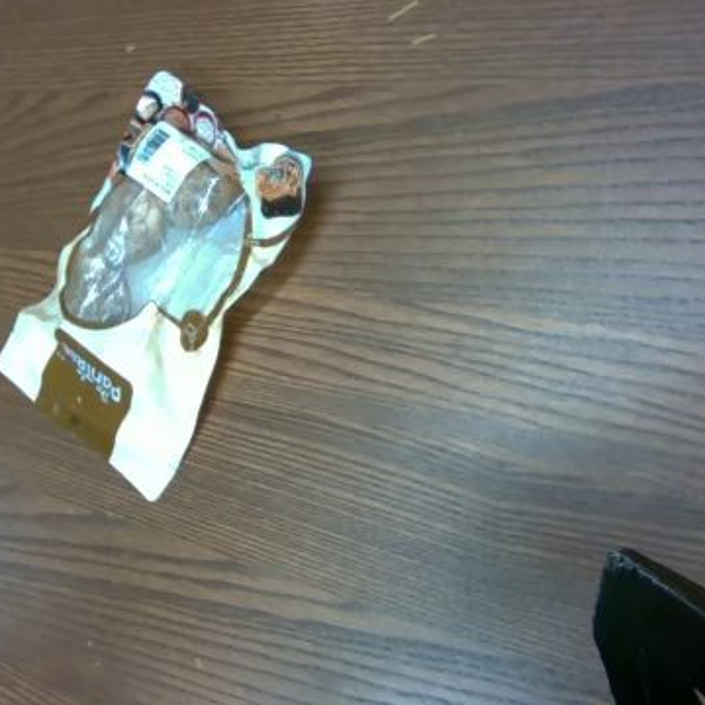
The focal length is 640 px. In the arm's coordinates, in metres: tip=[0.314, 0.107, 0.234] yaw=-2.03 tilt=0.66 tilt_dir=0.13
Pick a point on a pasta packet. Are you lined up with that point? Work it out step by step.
Pasta packet: at (110, 349)
Where the gripper would land if it went straight down: (478, 467)
Offset right in the image ≈ -0.217 m
Offset up in the image ≈ 0.064 m
Image right, in the arm's axes = (cos(yaw), sin(yaw)) = (cos(-2.03), sin(-2.03)) = (-0.443, -0.896)
Image up, in the arm's axes = (-sin(yaw), cos(yaw)) = (0.896, -0.443)
Move = offset right × image right + offset up × image up = -0.217 × (-0.443, -0.896) + 0.064 × (0.896, -0.443) = (0.153, 0.166) m
New position = tip + move = (0.314, 0.107) + (0.153, 0.166) = (0.467, 0.273) m
Length of the move = √(0.153² + 0.166²) = 0.226 m
Lined up (within 0.02 m)? 0.226 ≥ 0.02, so no
